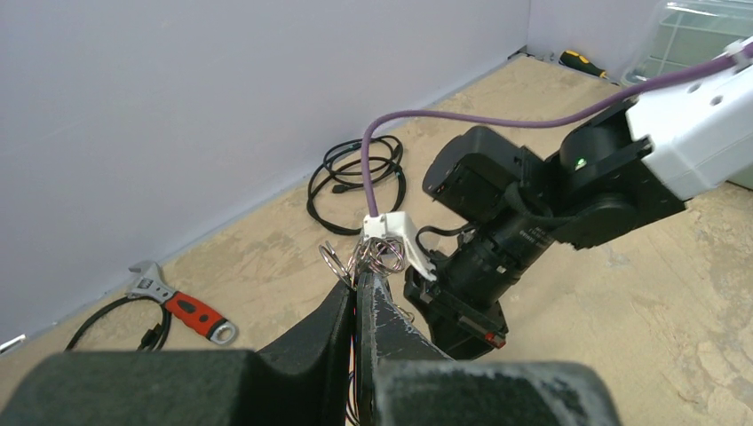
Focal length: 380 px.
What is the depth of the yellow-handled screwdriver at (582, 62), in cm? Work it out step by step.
Actual size ≈ 9.7 cm
Edge pixels: (560, 55), (605, 70)
Size in pixels = √((605 - 560)² + (70 - 55)²) = 47 px
Distance from the camera = focal length · actual size / size in pixels = 380 · 9.7 / 47 = 78.4 cm
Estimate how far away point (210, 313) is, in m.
0.522
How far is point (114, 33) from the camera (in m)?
0.474
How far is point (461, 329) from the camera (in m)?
0.364
